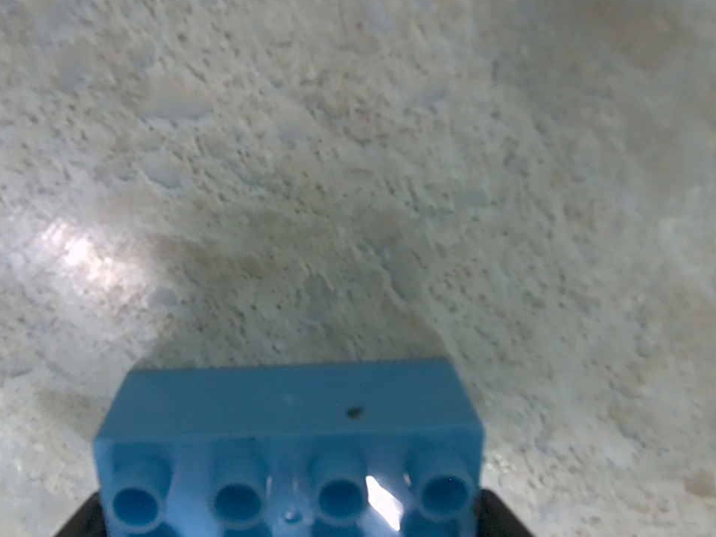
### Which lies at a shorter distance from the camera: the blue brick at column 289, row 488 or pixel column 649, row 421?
the blue brick at column 289, row 488

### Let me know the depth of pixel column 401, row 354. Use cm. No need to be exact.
10 cm

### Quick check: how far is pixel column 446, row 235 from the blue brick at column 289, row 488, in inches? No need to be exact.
2 in

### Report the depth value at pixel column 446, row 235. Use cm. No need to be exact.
9 cm

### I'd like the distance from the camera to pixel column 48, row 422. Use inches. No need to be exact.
4 in

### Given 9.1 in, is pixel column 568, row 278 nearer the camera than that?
yes

